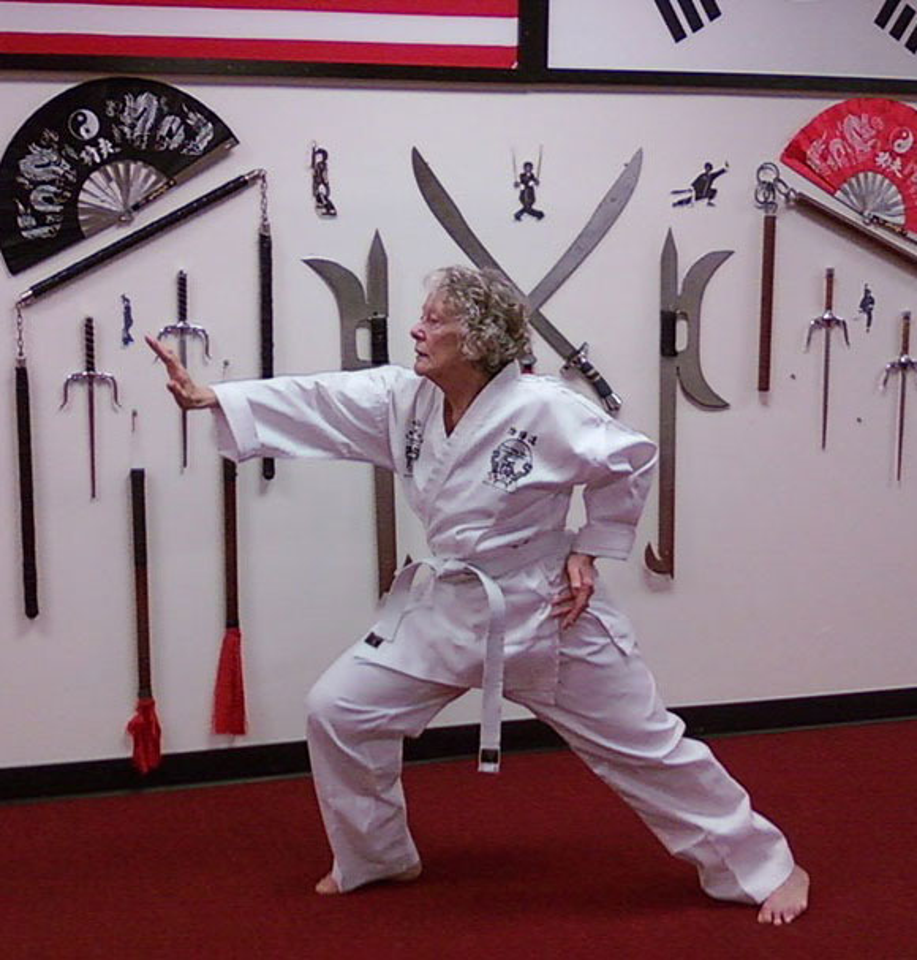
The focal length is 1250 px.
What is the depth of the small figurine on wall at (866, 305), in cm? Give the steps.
Edge pixels: (871, 289), (865, 329)
Real size ≈ 11.1 cm
Size in pixels = sqrt((871 - 865)^2 + (329 - 289)^2) = 40 px
Depth = focal length * real size / size in pixels = 1250 * 11.1 / 40 = 346.9 cm
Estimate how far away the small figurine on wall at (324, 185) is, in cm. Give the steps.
Edge pixels: (315, 144), (327, 217)
Real size ≈ 18.0 cm
Size in pixels = sqrt((327 - 315)^2 + (217 - 144)^2) = 74 px
Depth = focal length * real size / size in pixels = 1250 * 18.0 / 74 = 304.1 cm
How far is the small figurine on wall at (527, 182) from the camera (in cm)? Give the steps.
Edge pixels: (539, 151), (541, 221)
Real size ≈ 17.5 cm
Size in pixels = sqrt((541 - 539)^2 + (221 - 151)^2) = 70 px
Depth = focal length * real size / size in pixels = 1250 * 17.5 / 70 = 312.5 cm
